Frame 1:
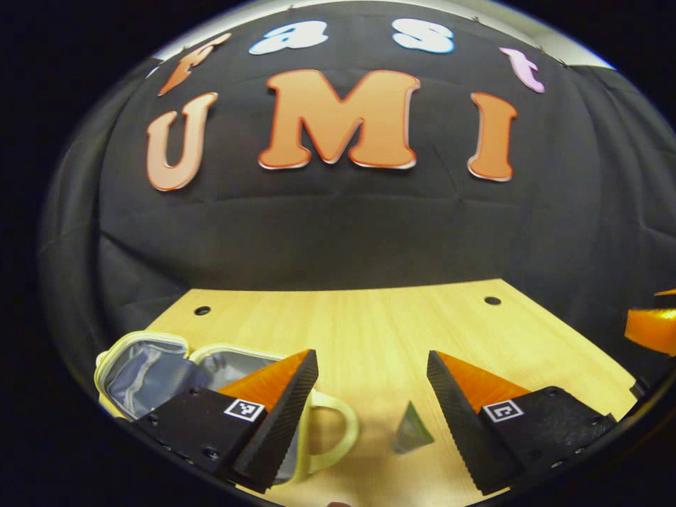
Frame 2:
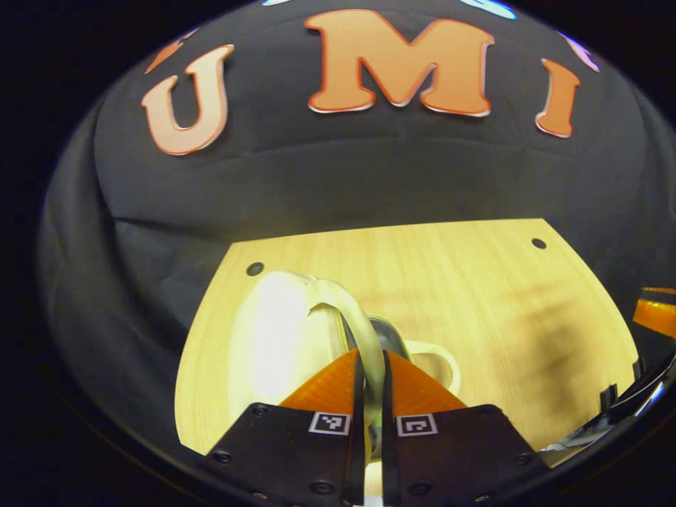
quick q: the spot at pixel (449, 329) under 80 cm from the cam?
Yep

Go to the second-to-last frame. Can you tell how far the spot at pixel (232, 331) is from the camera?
Estimated at 49.6 cm.

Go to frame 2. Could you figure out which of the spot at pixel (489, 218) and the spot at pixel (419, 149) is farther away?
The spot at pixel (489, 218) is the more distant one.

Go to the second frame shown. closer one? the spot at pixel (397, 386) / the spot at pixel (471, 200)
Should be the spot at pixel (397, 386).

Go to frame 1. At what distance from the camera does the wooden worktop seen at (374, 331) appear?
Its depth is about 48.5 cm.

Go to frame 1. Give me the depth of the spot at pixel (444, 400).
It's 8.9 cm away.

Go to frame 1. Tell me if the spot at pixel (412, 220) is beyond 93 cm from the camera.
Nope

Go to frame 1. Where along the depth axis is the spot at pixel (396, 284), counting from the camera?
It's 66.5 cm away.

